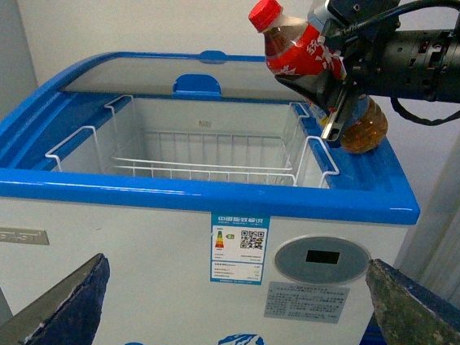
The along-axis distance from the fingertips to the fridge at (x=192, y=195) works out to 221mm.
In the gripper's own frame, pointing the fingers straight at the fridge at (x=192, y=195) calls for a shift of 25mm to the left and 98mm down.
